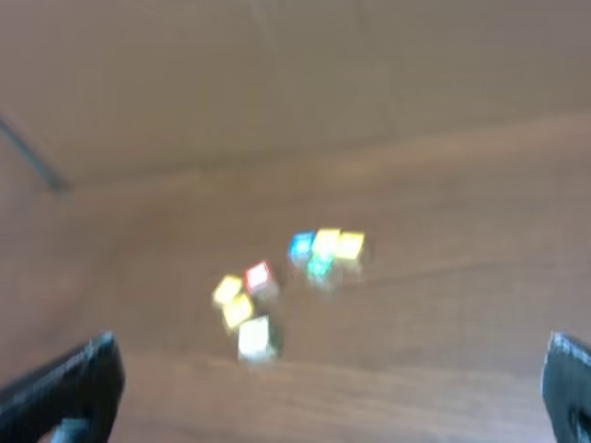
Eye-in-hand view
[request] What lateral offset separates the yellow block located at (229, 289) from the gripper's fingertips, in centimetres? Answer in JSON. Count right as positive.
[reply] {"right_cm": -12.1}
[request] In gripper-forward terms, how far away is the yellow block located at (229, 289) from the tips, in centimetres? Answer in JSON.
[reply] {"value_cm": 34.7}
